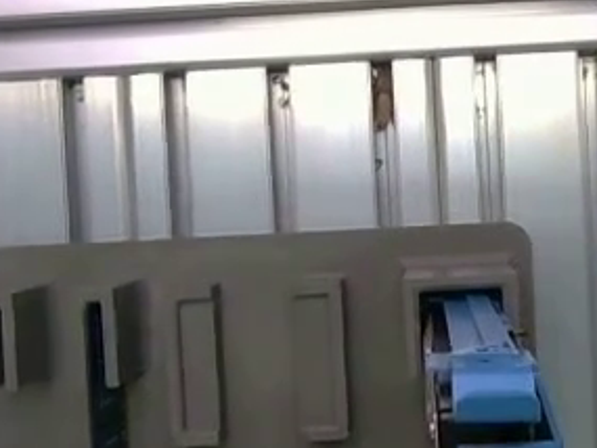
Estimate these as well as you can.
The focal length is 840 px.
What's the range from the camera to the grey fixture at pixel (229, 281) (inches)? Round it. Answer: That's 13 inches.
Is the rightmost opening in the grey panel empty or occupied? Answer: It is occupied by a blue object.
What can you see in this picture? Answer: A grey panel with a row of rectangular slots and raised frames lies on a slatted silver metal surface, and a blue object sits in the opening at the right end.
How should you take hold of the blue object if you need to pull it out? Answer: Grip the blue part that sticks out and pull it gently straight out of the opening, without scraping its frame.
